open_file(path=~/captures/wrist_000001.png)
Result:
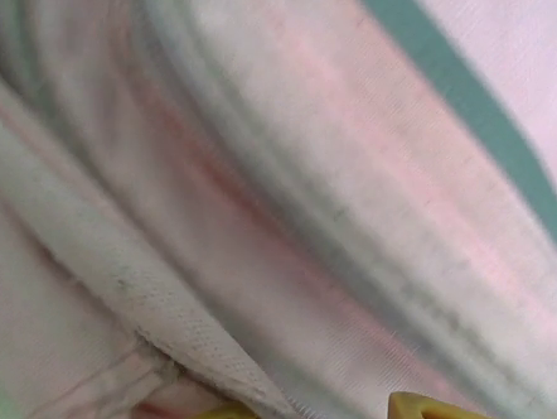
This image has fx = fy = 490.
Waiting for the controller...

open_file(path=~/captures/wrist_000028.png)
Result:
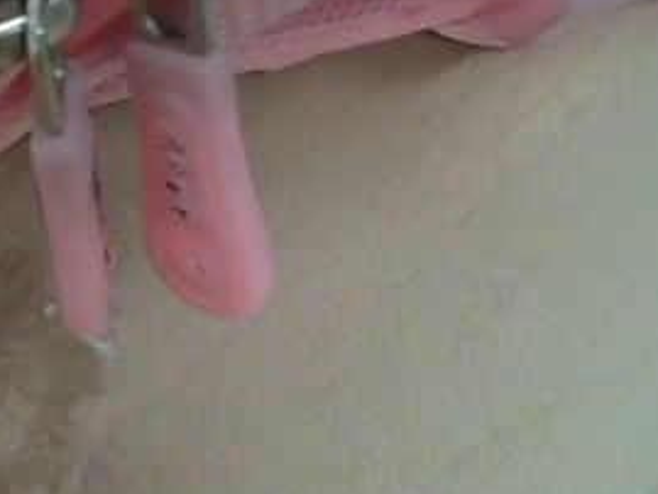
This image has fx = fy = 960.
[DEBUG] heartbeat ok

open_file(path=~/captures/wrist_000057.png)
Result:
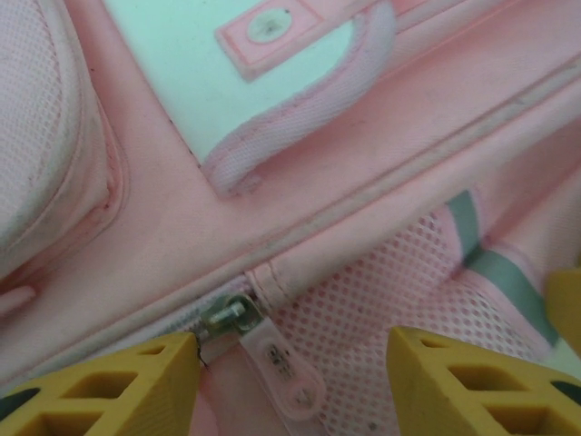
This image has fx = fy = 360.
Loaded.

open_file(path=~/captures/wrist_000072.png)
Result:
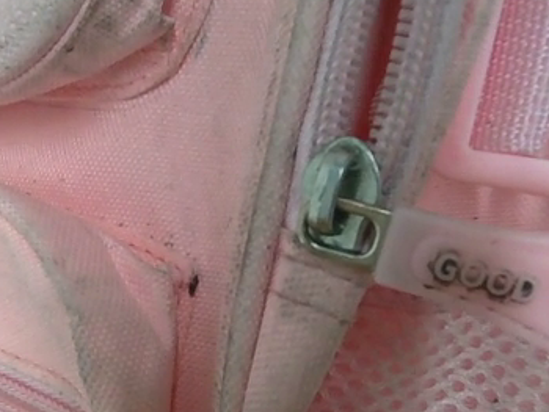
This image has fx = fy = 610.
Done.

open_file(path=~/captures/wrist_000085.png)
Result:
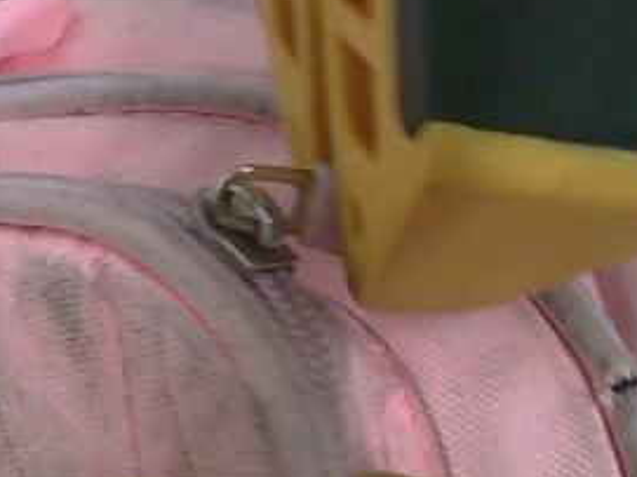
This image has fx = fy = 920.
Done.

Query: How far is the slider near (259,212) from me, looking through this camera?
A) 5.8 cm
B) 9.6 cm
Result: B) 9.6 cm
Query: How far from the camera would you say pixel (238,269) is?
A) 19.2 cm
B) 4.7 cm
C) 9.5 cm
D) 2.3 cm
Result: C) 9.5 cm
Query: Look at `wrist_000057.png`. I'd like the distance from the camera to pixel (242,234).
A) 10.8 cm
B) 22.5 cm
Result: A) 10.8 cm
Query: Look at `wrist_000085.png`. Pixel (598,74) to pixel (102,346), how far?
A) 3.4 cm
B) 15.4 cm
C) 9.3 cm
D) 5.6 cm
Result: D) 5.6 cm
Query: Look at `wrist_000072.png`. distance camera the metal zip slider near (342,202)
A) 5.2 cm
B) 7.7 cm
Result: B) 7.7 cm
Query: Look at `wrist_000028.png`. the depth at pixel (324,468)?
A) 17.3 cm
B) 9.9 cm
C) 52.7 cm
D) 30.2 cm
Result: A) 17.3 cm
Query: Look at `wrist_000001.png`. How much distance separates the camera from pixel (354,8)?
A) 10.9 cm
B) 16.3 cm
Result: A) 10.9 cm
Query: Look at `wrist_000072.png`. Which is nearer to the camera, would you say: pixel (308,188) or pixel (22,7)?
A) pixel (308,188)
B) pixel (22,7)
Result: A) pixel (308,188)
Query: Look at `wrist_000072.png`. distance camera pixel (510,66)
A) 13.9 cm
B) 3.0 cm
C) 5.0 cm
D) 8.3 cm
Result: D) 8.3 cm
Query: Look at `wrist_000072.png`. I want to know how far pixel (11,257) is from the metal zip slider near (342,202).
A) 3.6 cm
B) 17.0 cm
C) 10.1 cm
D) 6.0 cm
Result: D) 6.0 cm
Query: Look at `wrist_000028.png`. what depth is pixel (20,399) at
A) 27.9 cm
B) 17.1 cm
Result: B) 17.1 cm
